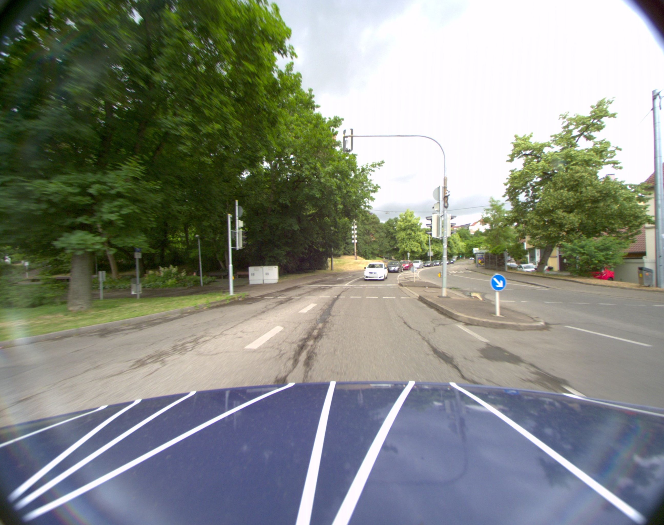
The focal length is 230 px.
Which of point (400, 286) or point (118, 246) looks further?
point (400, 286)

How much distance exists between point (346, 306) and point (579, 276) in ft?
50.4

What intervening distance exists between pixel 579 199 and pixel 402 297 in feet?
44.7

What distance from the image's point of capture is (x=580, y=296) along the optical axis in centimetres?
996

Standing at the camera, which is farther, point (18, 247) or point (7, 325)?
point (7, 325)

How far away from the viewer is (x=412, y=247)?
62.0 metres

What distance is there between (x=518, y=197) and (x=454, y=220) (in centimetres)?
1844

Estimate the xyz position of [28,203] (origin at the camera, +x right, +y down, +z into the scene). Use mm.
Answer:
(-9356, -1872, 7163)

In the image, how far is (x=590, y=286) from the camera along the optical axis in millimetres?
12180

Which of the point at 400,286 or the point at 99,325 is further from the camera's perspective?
the point at 400,286

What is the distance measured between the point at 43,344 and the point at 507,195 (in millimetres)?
27501

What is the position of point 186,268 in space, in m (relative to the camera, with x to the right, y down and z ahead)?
(-23.61, 0.48, 37.38)

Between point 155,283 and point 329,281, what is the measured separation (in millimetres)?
13974

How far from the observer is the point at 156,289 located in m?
17.6

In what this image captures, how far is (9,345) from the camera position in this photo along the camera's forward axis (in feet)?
17.9

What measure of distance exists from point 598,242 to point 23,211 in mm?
25099

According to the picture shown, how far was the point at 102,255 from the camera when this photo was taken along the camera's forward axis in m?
7.56

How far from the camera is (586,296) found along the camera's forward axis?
993 cm

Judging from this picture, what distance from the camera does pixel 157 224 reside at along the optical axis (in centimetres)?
1127

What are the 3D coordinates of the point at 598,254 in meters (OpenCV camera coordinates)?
(14.76, -0.58, 12.98)

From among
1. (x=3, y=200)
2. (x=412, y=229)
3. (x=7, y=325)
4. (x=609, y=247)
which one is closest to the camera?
(x=3, y=200)

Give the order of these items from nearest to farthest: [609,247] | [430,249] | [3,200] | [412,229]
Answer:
1. [3,200]
2. [609,247]
3. [412,229]
4. [430,249]

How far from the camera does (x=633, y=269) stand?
12689mm
